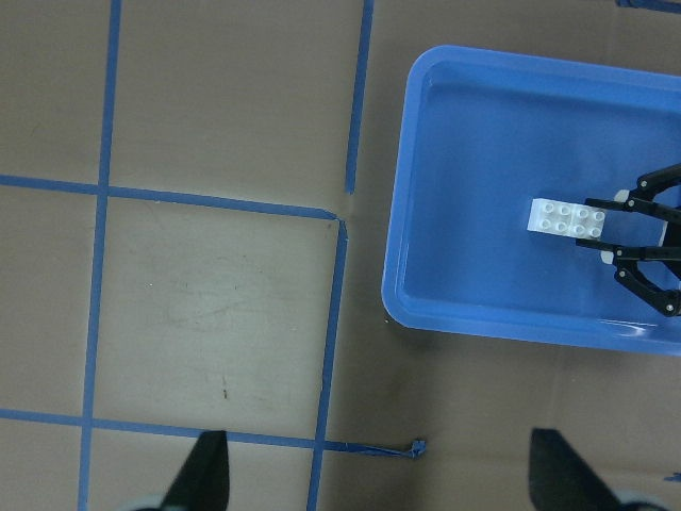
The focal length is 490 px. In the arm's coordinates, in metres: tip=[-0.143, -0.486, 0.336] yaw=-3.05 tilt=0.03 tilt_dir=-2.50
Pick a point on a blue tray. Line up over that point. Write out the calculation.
Blue tray: at (504, 130)
Going straight down, the gripper lands at: (348, 282)
Offset right in the image: about 0.157 m
Offset up in the image: about 0.151 m
Image right, in the arm's axes = (cos(yaw), sin(yaw)) = (cos(-3.05), sin(-3.05)) = (-0.996, -0.091)
Image up, in the arm's axes = (-sin(yaw), cos(yaw)) = (0.091, -0.996)
Move = offset right * image right + offset up * image up = 0.157 * (-0.996, -0.091) + 0.151 * (0.091, -0.996) = (-0.143, -0.165) m
Target = tip + move = (-0.143, -0.486) + (-0.143, -0.165) = (-0.286, -0.651) m
Distance to move = sqrt((-0.143)^2 + (-0.165)^2) = 0.218 m
Lined up before the move (within 0.02 m)? 0.218 >= 0.02, so no
